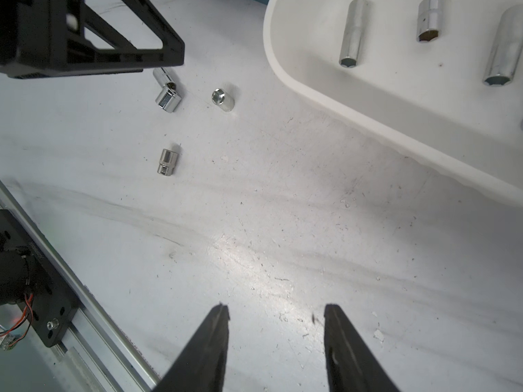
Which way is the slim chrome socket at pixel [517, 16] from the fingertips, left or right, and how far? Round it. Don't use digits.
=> right seventeen centimetres
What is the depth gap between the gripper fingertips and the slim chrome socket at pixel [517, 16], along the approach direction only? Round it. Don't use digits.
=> fourteen centimetres
